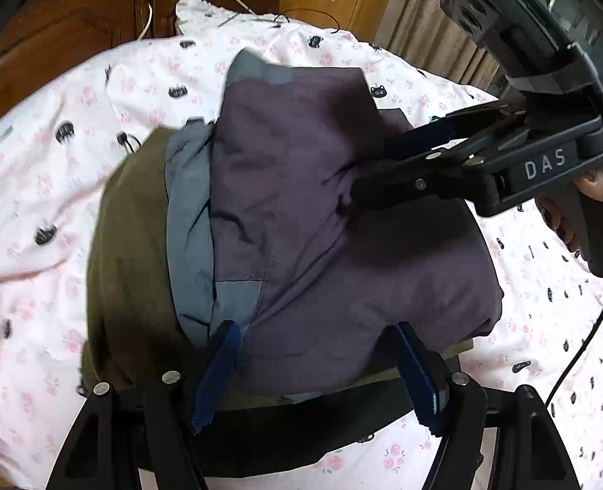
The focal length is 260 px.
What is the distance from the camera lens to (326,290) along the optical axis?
0.113 m

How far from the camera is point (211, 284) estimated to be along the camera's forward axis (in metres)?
0.112

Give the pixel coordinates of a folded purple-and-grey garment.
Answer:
(311,227)

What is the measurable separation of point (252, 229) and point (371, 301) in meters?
0.062

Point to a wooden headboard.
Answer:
[59,38]

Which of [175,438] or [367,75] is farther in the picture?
[367,75]

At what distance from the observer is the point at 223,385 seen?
82 millimetres

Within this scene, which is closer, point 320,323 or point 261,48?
point 320,323

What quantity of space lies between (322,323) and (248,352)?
3.6 cm

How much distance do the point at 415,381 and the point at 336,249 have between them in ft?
0.230

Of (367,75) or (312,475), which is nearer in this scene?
(312,475)

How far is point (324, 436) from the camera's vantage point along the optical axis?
13.8 centimetres

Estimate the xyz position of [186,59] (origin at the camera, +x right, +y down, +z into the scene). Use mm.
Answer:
(-189, -304, 307)

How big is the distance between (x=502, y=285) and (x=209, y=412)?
433mm

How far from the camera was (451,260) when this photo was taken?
11.6cm

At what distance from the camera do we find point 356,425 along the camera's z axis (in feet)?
0.482

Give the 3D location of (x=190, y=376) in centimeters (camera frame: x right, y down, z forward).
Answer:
(-3.7, 4.2, 7.0)

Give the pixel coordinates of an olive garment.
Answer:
(130,249)

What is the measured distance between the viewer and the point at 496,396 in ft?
0.182

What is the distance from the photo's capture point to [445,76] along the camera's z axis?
4.134ft
